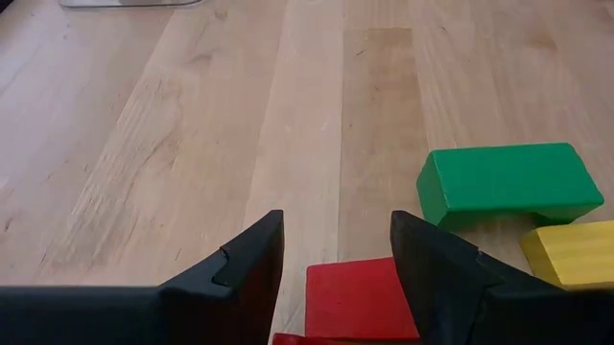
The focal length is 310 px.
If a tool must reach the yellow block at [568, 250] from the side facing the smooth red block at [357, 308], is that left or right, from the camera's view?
Left.
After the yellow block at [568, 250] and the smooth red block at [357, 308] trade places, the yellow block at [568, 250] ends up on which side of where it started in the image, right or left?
Left.
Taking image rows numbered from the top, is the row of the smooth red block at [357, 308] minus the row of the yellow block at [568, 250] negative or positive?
Positive.
